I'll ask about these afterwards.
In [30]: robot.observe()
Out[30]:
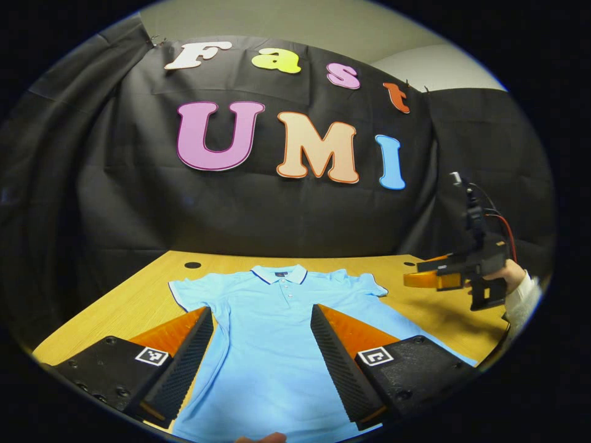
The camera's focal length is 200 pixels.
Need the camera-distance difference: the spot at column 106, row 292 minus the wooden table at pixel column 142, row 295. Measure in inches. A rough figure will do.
6 inches
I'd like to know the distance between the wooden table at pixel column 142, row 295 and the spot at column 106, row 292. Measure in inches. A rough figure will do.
18 inches
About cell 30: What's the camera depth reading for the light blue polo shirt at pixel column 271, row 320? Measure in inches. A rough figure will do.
12 inches
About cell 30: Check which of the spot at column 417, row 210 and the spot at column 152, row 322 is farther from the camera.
the spot at column 417, row 210
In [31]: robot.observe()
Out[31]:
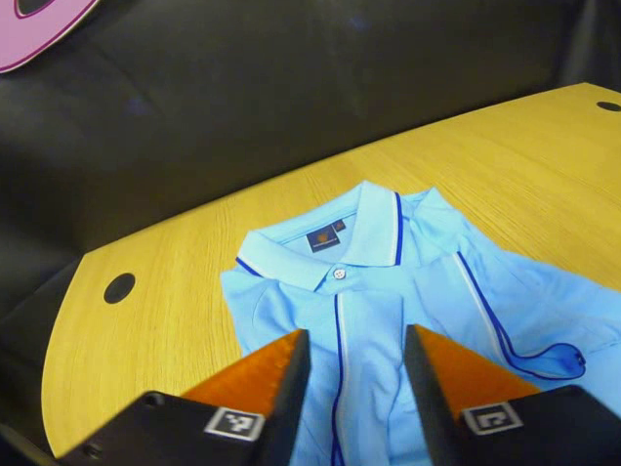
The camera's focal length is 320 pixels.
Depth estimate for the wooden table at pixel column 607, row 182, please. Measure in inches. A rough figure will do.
9 inches
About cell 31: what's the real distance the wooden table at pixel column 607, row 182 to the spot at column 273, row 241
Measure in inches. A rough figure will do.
15 inches
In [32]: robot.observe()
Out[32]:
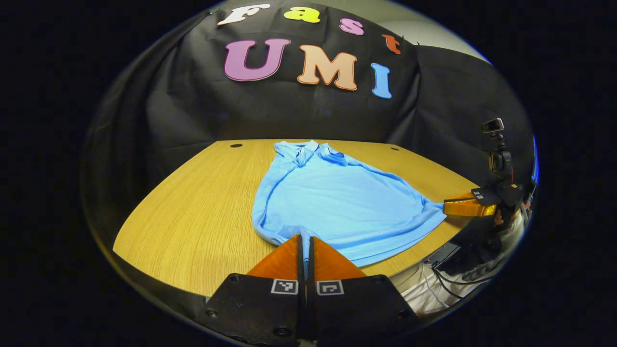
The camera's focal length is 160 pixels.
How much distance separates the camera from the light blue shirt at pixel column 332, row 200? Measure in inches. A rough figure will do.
11 inches
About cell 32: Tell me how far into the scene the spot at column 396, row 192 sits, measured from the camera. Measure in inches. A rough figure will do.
13 inches
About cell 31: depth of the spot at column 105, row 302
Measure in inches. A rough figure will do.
12 inches
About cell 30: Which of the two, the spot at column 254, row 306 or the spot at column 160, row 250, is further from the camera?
the spot at column 160, row 250
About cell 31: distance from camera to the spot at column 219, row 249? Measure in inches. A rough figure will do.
13 inches
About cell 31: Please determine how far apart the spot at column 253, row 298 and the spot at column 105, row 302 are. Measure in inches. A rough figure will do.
9 inches
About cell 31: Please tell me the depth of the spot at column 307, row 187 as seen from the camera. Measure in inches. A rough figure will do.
15 inches
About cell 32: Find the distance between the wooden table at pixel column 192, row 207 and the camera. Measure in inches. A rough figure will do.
8 inches
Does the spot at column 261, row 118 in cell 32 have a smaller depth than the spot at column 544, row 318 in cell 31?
no
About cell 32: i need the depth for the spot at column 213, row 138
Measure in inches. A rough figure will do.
25 inches
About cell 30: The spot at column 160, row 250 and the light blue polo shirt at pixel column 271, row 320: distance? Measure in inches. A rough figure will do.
21 inches
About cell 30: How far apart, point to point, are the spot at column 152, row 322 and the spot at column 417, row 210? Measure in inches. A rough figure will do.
42 inches
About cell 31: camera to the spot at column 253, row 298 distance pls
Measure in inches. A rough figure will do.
10 inches
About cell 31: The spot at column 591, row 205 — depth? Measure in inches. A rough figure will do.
8 inches
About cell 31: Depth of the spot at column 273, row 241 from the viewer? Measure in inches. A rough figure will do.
12 inches
